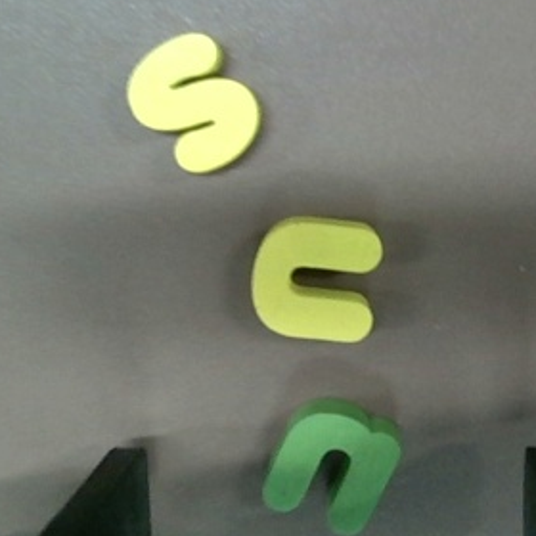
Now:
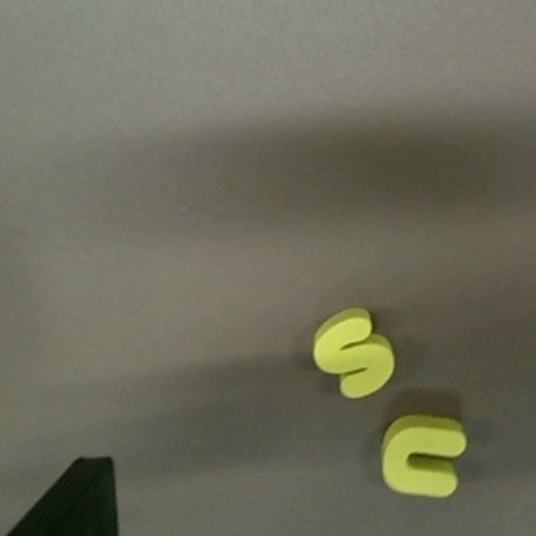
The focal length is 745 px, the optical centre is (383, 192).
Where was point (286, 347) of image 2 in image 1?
[93, 103]
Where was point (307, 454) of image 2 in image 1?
[138, 285]
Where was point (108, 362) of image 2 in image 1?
out of view
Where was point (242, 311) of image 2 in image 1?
[20, 43]
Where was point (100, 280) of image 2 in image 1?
out of view
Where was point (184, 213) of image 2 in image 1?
out of view
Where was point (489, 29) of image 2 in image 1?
out of view
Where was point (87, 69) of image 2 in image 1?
out of view
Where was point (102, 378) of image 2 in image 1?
out of view
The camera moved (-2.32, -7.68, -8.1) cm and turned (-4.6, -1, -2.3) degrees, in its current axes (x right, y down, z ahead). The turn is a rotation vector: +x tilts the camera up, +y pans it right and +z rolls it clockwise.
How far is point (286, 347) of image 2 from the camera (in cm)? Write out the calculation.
Match in image 1: (93, 103)
Lens distortion: small
With the camera's turn undone = (93, 103) rotated by (4.6, 1, 2.3) degrees = (109, 31)
Shift in y = 31 - 347 = -316 px
Pixels from centre = 31 - 192 = -161 px
Depth = (focal length * move down - pixels from centre * move ahead) / shift = (745 * (-7.68) - (-161) * (-8.1)) / (-316) = (-5721.6 - 1304.1) / (-316) = -7025.7 / (-316) = 22.2 cm
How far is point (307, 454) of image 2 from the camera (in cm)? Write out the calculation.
Match in image 1: (138, 285)
Lens distortion: small
With the camera's turn undone = (138, 285) rotated by (4.6, 1, 2.3) degrees = (152, 215)
Shift in y = 215 - 454 = -239 px
Pixels from centre = 215 - 192 = 23 px
Depth = (focal length * move down - pixels from centre * move ahead) / shift = (745 * (-7.68) - 23 * (-8.1)) / (-239) = (-5721.6 - (-186.3)) / (-239) = -5535.3 / (-239) = 23.2 cm
